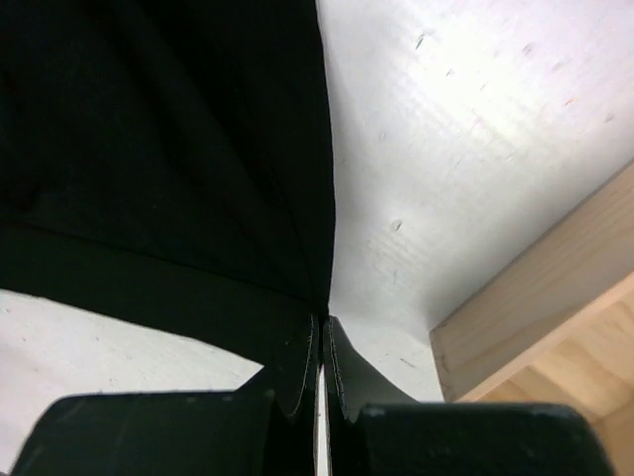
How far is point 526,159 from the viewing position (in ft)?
0.528

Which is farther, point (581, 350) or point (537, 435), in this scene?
point (581, 350)

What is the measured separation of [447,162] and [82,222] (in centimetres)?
17.6

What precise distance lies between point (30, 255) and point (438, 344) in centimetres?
21.7

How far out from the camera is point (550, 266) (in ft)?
0.533

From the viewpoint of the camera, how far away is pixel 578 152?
158mm

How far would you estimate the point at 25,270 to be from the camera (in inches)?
8.16

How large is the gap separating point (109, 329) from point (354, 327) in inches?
5.62

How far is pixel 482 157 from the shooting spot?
0.162 metres

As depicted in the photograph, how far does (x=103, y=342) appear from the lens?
0.231 meters

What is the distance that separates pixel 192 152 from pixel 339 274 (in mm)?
89

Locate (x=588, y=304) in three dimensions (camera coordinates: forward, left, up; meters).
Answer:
(0.137, -0.094, -0.022)

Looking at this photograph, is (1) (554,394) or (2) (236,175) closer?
(2) (236,175)

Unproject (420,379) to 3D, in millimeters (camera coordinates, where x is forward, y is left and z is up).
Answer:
(224, -55, -78)

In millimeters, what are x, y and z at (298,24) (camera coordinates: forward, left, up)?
(143, 10, 81)

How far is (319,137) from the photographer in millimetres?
161

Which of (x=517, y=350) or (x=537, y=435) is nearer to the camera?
(x=537, y=435)

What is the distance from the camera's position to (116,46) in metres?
0.152

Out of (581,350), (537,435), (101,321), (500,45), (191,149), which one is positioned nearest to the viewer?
(537,435)

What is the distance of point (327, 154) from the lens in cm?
16.6

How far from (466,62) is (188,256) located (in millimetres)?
150

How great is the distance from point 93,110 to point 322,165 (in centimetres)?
9.9

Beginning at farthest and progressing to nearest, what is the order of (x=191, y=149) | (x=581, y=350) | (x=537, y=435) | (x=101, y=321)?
(x=101, y=321)
(x=581, y=350)
(x=191, y=149)
(x=537, y=435)
